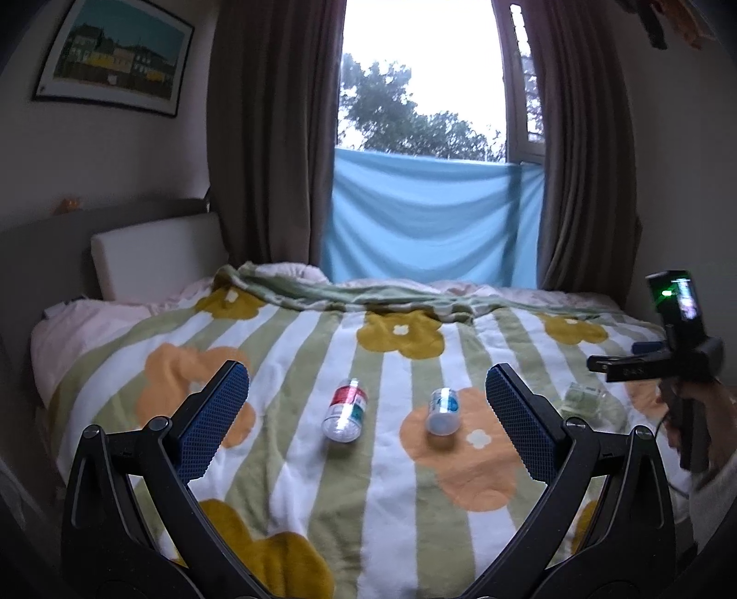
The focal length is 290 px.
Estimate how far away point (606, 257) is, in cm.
105.0
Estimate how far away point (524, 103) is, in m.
1.056
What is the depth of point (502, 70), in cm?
101.9
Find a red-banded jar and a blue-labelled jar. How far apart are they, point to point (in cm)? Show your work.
Red-banded jar: at (345, 409), depth ~ 42.7 cm
Blue-labelled jar: at (443, 410), depth ~ 43.5 cm
Gap in the image plane ~ 16.4 cm
Depth gap = 43.5 - 42.7 = 0.8 cm
Straight-line distance = sqrt(gap in the image plane**2 + depth gap**2) = sqrt(16.4**2 + 0.8**2) = 16.4 cm
